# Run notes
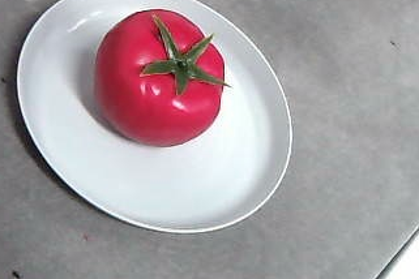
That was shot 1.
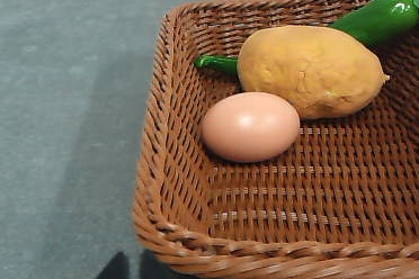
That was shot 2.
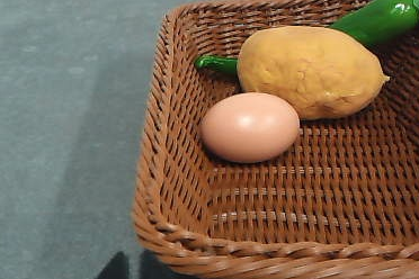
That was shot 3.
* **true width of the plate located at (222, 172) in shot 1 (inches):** 7
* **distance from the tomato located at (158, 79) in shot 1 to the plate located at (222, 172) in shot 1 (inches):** 3
